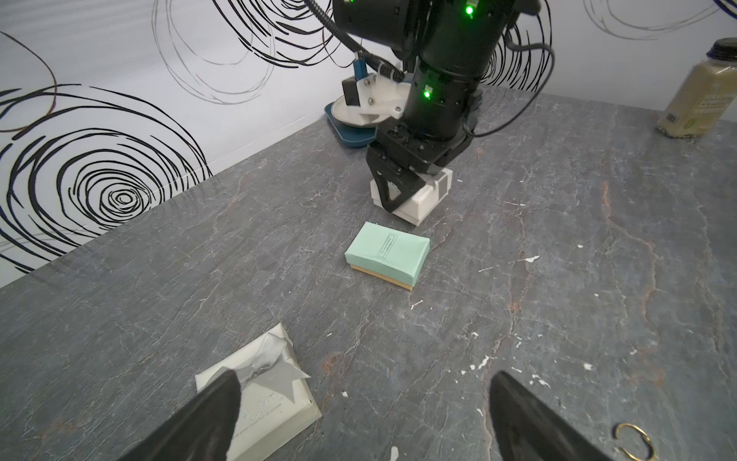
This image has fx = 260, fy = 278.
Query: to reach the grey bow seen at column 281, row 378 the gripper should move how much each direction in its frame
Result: 0.064 m left, 0.091 m down, 0.064 m forward
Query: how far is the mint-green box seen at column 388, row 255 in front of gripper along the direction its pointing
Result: 0.170 m
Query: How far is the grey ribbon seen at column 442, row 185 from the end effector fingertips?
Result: 0.266 m
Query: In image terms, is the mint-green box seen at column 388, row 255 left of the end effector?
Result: No
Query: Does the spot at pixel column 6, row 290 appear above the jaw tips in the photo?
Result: Yes
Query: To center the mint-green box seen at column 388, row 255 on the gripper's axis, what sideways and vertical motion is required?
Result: 0.024 m right, 0.056 m down
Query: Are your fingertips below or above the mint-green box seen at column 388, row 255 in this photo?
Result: Below
